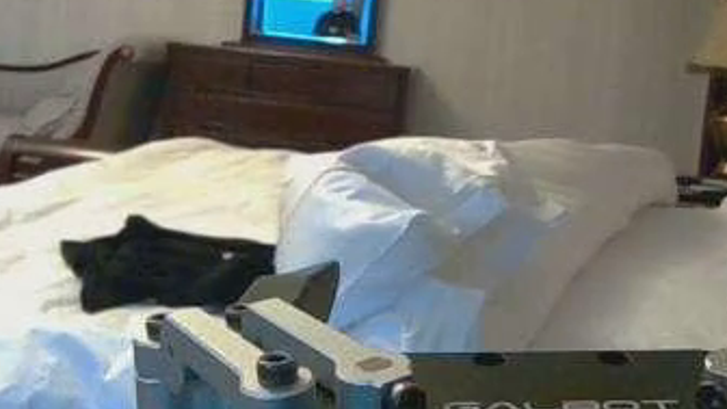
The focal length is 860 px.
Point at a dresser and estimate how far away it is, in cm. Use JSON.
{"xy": [236, 94], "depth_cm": 397.2}
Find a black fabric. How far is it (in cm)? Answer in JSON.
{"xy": [146, 265], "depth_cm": 121.4}
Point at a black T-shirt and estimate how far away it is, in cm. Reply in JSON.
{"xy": [338, 22], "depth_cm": 441.7}
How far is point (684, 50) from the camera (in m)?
4.49
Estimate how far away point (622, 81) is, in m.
4.49
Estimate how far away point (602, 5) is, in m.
4.48
